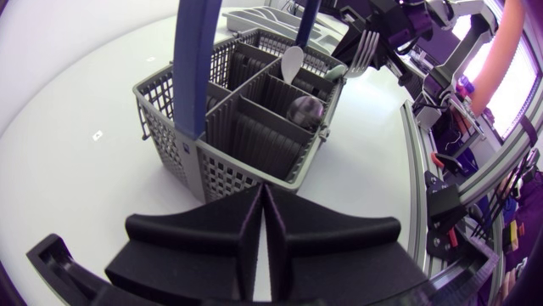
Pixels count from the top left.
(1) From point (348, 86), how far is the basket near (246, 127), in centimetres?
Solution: Best guess: 39.0 centimetres.
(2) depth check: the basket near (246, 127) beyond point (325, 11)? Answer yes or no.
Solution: no
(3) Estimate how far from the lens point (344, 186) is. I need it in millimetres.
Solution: It's 255 millimetres away.
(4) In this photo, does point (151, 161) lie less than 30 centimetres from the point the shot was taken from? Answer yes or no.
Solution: yes
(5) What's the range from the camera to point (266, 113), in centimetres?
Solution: Around 15.5 centimetres.
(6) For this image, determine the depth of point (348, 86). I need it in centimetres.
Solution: Point (348, 86) sits about 45.3 centimetres away.
